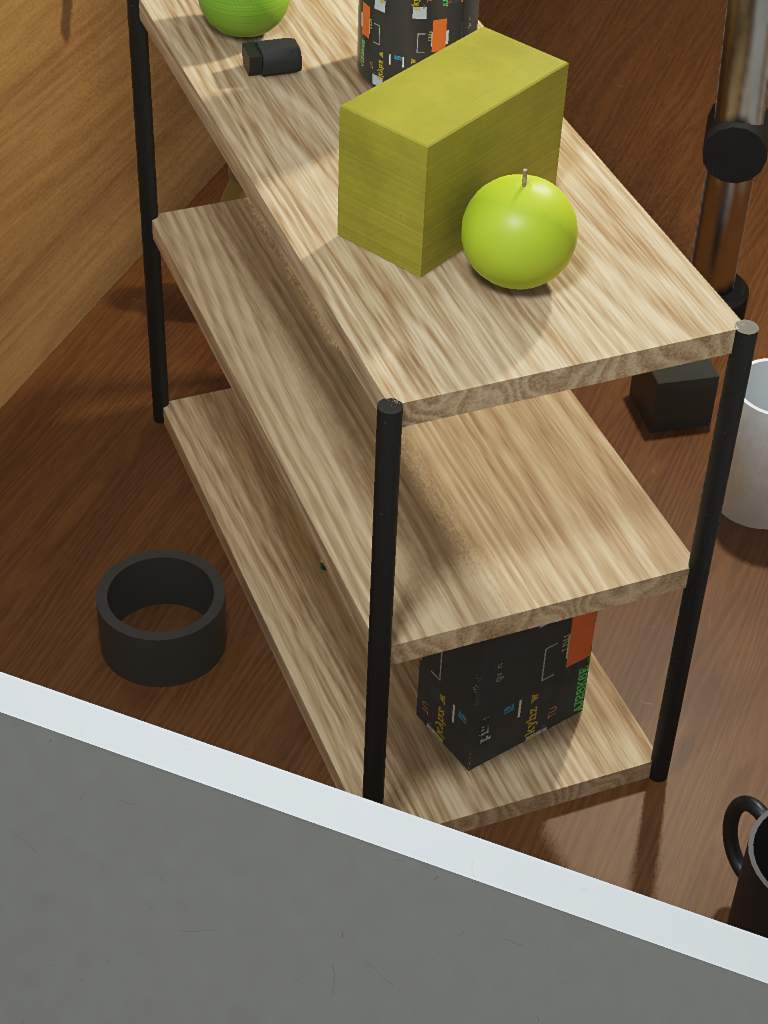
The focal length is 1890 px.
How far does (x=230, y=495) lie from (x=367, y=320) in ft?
1.512

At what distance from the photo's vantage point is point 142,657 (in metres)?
1.327

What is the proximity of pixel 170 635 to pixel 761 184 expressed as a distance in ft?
2.827

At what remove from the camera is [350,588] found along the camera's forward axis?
1.142 metres

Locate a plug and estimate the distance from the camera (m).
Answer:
(272,57), 1.220 m

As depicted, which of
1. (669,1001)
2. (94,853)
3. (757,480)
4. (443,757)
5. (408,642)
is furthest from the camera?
(757,480)

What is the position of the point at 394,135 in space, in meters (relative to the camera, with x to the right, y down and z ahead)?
(0.006, -0.204, 1.023)

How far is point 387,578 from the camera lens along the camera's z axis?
1.058m

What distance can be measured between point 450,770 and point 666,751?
14.6 centimetres

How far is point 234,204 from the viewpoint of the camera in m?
1.450

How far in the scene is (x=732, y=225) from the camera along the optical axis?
1.613m

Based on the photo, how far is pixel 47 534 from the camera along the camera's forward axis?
4.790 feet

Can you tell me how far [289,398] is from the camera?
127.6 centimetres

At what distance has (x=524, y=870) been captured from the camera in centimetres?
74.9

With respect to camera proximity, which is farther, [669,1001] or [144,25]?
[144,25]

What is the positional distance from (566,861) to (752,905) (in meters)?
0.153

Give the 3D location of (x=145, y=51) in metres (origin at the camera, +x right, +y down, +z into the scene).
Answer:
(-0.169, -0.326, 1.338)

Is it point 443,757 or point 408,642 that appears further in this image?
point 443,757
